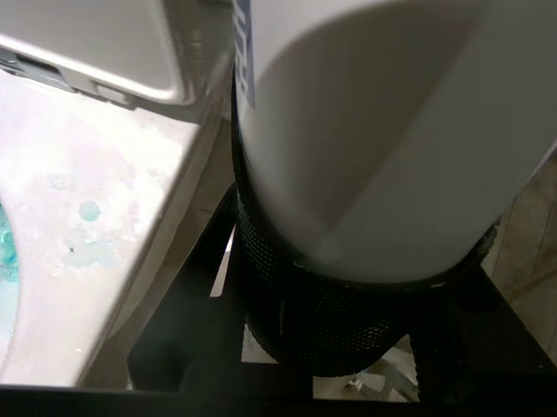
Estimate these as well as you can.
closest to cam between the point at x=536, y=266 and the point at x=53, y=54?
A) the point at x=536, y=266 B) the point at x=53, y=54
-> B) the point at x=53, y=54
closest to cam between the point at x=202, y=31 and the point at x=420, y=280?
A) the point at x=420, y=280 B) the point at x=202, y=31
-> A) the point at x=420, y=280
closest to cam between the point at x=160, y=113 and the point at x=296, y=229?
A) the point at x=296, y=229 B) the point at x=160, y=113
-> A) the point at x=296, y=229
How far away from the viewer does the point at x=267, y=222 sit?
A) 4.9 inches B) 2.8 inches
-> B) 2.8 inches
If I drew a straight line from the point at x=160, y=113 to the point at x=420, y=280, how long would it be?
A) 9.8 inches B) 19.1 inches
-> A) 9.8 inches
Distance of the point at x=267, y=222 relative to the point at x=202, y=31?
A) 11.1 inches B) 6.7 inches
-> B) 6.7 inches
